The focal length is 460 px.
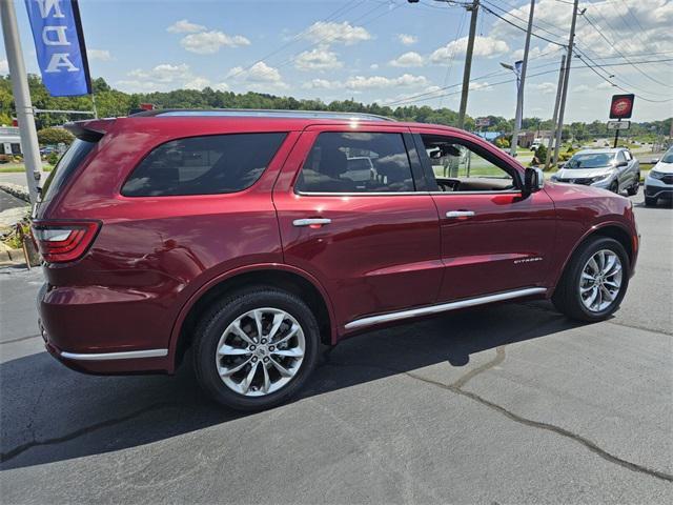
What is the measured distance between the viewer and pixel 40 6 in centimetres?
749

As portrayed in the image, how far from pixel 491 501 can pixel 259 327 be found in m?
1.56

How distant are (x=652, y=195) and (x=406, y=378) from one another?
41.7ft

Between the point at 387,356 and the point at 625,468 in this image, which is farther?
the point at 387,356

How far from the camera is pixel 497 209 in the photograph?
3.64 metres

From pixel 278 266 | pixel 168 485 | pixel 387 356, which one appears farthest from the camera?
pixel 387 356

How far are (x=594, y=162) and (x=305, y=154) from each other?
47.6 feet

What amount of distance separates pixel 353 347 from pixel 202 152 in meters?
2.07

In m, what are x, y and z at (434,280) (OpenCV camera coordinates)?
(0.73, 0.21, 3.43)

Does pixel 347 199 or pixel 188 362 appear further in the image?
pixel 188 362

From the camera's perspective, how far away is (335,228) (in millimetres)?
2977

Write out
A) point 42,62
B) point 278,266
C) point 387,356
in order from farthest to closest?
1. point 42,62
2. point 387,356
3. point 278,266

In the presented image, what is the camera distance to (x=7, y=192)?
14.7m

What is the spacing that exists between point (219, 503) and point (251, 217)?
1512 millimetres

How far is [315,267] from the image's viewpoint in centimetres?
295

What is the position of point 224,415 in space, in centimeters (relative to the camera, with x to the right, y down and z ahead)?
(-72, 104, 294)

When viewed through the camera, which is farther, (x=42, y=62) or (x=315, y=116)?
(x=42, y=62)

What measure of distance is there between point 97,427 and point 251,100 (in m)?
56.8

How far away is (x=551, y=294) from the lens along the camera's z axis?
413 centimetres

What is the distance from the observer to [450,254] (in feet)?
11.4

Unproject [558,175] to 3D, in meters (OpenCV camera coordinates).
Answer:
(6.92, -2.40, 14.30)

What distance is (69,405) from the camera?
3.10m

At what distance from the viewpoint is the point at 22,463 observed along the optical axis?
2506 millimetres
